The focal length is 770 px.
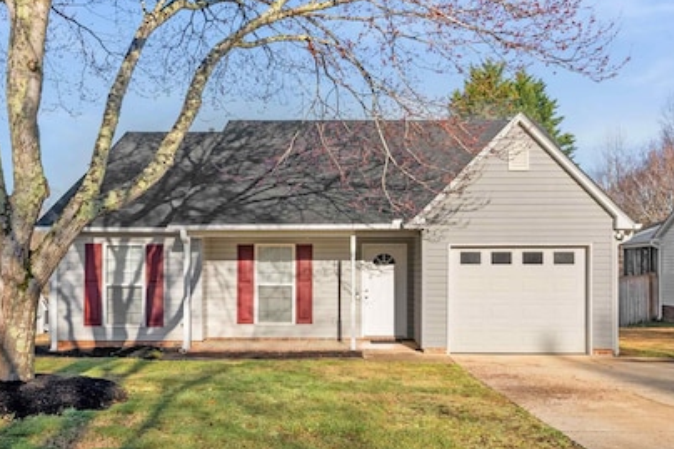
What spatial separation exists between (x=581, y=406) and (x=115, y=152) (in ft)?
41.3

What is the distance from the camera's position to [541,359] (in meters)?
14.3

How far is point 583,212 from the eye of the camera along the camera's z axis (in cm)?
1485

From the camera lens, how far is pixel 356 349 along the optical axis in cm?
1500

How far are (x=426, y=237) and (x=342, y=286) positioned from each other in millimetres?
2579

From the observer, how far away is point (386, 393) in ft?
32.2

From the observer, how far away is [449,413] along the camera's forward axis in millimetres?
8490

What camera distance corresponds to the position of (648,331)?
74.1 feet

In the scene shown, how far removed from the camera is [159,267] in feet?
52.9

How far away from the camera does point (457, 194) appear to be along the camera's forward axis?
1482 cm

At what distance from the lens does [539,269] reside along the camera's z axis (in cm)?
1514

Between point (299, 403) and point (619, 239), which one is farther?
point (619, 239)

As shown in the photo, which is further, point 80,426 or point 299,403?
point 299,403

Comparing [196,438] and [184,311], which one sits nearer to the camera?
[196,438]

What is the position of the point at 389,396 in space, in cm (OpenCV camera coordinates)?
(66, 215, 955)

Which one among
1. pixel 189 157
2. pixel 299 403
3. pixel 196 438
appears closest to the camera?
pixel 196 438

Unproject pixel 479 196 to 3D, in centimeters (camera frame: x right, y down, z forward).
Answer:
(278, -55, 1492)

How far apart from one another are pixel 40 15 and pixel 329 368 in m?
6.70

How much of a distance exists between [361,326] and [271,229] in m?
3.17

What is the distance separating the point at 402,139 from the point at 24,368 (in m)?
5.45

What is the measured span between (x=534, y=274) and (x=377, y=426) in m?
8.32

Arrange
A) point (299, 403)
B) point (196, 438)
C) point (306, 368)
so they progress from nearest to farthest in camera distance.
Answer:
1. point (196, 438)
2. point (299, 403)
3. point (306, 368)

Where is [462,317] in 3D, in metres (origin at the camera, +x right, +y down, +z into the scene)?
(2.49, 1.85, 15.14)
